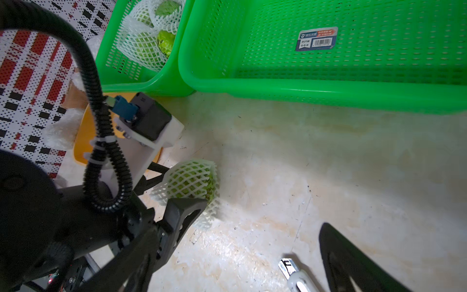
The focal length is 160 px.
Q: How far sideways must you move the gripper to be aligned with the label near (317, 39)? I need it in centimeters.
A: 12.2 cm to the right.
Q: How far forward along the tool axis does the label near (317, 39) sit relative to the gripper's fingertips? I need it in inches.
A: 9.0 in.
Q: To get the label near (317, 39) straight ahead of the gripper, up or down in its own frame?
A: Up.
